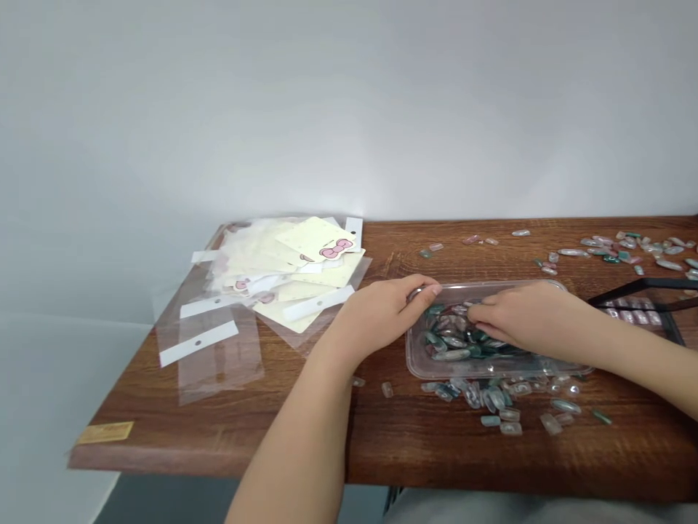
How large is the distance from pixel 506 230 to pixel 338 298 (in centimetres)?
27.4

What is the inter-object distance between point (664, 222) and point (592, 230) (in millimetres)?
108

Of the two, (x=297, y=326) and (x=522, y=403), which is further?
(x=297, y=326)

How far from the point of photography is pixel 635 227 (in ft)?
0.744

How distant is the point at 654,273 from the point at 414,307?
327 mm

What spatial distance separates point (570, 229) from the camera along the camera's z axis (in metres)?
0.264

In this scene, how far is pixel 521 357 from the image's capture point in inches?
7.83

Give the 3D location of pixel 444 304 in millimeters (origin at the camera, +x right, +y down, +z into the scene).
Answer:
(116, 71, 266)

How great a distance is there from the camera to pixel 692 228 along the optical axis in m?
0.196

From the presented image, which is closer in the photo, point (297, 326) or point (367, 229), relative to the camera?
point (297, 326)

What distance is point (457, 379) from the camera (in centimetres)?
22.1

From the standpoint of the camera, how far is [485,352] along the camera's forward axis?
213mm

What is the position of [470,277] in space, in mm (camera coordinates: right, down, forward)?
(159, 27, 278)

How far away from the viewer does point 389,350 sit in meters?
0.271

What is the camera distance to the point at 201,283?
0.393m

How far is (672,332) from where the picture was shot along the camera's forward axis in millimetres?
156

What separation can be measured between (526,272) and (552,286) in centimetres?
10.8

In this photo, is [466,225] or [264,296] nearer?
[466,225]

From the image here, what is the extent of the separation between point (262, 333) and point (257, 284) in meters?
0.082

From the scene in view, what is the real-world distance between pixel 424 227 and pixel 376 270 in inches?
4.53

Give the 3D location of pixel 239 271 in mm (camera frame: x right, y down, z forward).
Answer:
(-131, 16, 356)
